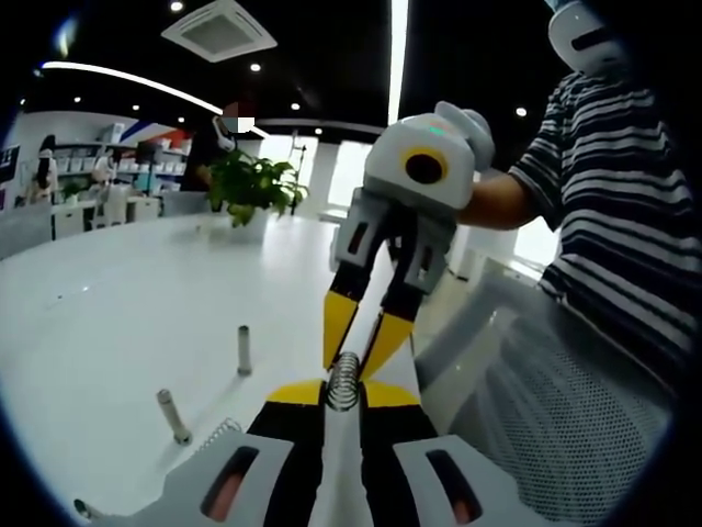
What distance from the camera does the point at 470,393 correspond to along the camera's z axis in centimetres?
22.5

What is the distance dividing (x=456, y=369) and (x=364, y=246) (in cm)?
22.1

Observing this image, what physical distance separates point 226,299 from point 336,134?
5.172 meters

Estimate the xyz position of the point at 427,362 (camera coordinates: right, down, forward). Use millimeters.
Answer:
(111, 126, 296)

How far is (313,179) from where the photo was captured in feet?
15.842

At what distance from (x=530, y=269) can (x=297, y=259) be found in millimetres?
3861

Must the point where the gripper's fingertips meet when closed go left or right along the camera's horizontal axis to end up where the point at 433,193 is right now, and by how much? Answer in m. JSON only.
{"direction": "right", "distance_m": 0.052}

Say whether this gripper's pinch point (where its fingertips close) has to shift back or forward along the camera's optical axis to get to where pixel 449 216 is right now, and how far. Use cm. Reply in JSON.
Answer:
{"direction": "forward", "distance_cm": 4.2}

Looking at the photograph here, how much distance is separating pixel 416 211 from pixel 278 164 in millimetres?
722

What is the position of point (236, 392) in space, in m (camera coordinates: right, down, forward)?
(-0.109, 0.117, 0.187)

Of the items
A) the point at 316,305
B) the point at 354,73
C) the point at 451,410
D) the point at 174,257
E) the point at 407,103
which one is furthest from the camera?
the point at 407,103

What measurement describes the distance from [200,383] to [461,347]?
308 millimetres

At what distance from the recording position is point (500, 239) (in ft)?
11.545

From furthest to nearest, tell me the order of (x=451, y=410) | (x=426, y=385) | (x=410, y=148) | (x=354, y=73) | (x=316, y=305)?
1. (x=354, y=73)
2. (x=316, y=305)
3. (x=426, y=385)
4. (x=451, y=410)
5. (x=410, y=148)

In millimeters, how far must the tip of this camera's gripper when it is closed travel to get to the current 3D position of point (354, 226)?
100

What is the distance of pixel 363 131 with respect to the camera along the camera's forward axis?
4.152m

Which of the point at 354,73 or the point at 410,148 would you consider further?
the point at 354,73

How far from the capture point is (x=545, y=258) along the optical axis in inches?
104.55

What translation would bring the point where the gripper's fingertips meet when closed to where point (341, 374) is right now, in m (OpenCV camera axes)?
(-0.007, 0.000, 0.009)

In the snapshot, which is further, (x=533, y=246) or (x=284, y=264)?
(x=533, y=246)

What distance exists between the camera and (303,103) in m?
3.576

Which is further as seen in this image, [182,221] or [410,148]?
[182,221]

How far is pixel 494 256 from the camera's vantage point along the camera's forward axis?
3626 mm

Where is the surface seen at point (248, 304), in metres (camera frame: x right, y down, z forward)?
(-0.165, 0.053, 0.361)

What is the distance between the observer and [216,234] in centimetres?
80.3

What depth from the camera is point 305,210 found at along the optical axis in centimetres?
493.5

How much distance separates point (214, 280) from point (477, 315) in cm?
46.3
